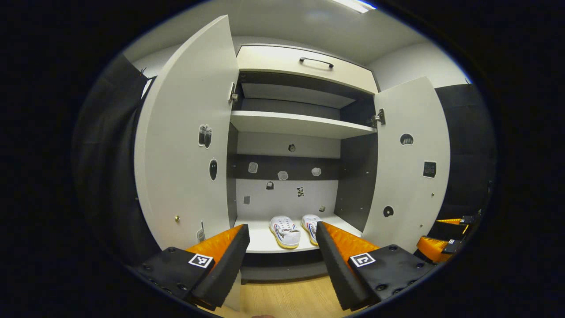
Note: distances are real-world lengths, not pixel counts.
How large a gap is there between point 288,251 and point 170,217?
1.345 feet

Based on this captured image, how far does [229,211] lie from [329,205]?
20.04 inches

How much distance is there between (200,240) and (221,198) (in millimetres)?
143

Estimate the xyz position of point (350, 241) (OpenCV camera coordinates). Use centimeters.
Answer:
(5.8, 7.8, 9.1)

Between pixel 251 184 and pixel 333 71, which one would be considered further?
pixel 251 184

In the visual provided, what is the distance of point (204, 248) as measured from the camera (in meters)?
0.080

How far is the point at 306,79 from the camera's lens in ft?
1.298

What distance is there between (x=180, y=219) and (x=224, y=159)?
0.701ft

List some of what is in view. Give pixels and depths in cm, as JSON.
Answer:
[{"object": "white shoe cabinet", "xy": [304, 126], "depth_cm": 47.1}]

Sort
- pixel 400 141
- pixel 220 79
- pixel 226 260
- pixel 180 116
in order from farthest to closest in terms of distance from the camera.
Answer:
1. pixel 400 141
2. pixel 220 79
3. pixel 180 116
4. pixel 226 260

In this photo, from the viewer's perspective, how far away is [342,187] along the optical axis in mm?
642

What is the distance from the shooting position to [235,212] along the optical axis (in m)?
0.574

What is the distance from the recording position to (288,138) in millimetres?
641

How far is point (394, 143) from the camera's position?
32.3 centimetres

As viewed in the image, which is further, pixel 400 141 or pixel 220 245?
pixel 400 141

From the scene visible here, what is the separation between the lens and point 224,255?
0.078 meters

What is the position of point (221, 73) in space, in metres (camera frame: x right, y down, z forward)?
(-0.114, -0.185, 0.201)

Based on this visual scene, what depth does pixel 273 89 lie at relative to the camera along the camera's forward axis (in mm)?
502
